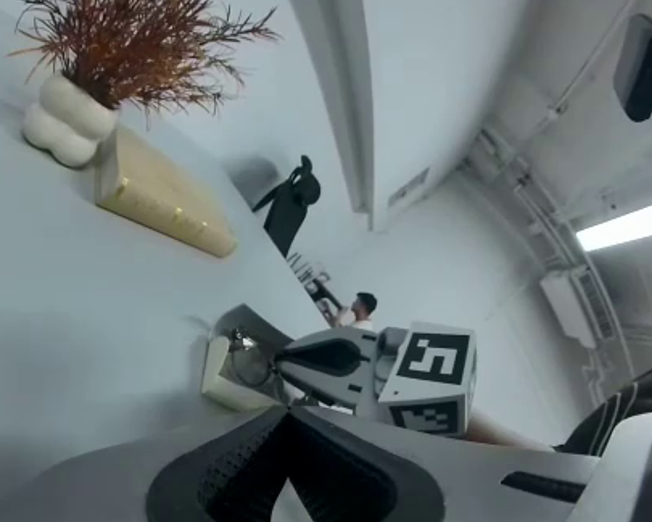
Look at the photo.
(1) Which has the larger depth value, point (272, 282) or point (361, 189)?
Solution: Point (361, 189) is the farther one.
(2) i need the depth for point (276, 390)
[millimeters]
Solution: Around 258mm.
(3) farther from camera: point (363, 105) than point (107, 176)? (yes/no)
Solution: yes
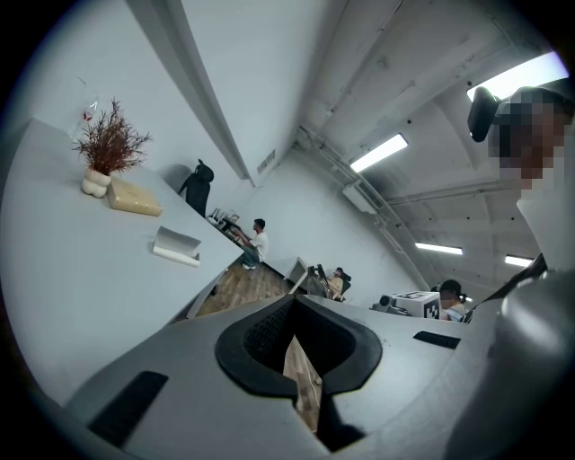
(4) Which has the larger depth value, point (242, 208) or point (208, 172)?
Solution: Point (242, 208) is the farther one.
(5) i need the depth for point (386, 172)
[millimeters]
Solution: Around 2422mm.
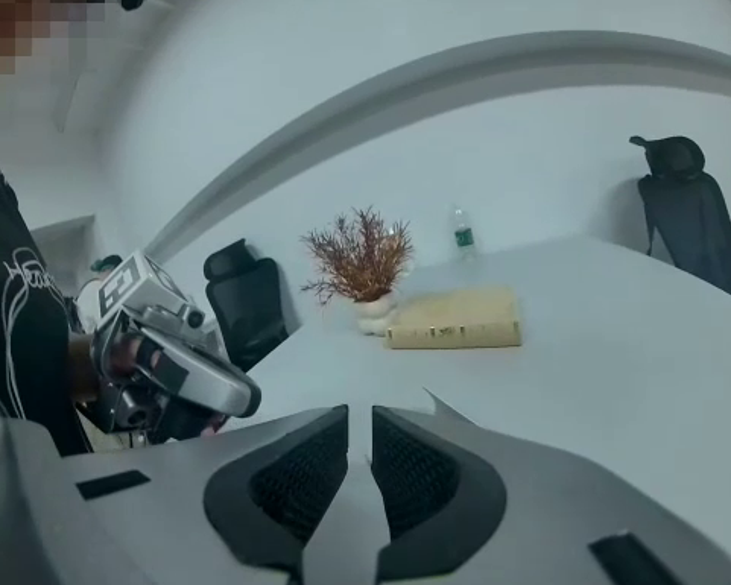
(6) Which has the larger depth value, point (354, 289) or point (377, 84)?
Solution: Point (377, 84) is the farther one.
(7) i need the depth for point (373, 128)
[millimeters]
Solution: Around 809mm.
